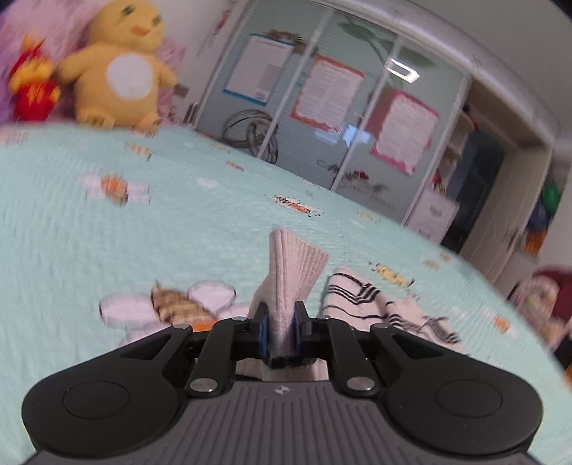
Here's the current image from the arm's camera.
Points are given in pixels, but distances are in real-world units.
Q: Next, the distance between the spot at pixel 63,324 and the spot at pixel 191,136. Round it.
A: 125cm.
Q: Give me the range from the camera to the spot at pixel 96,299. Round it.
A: 19cm.
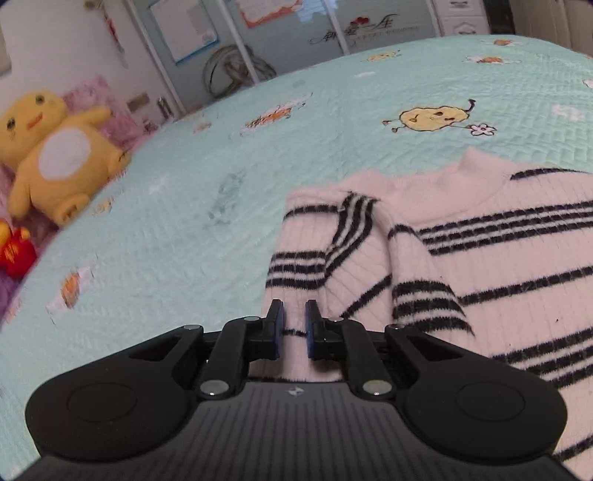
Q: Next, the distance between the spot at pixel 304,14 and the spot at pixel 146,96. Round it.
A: 124cm.
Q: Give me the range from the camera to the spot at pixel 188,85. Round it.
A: 179cm.
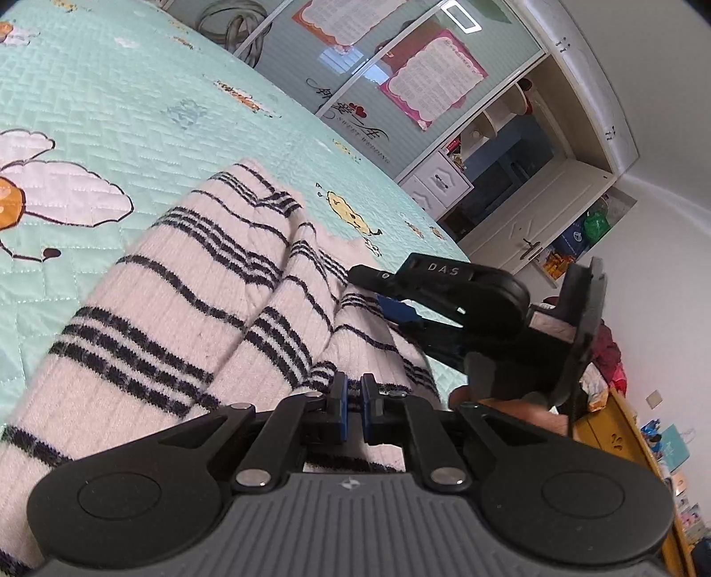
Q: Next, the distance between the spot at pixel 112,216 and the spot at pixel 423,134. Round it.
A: 213cm.
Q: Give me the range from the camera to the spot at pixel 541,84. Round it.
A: 192cm.
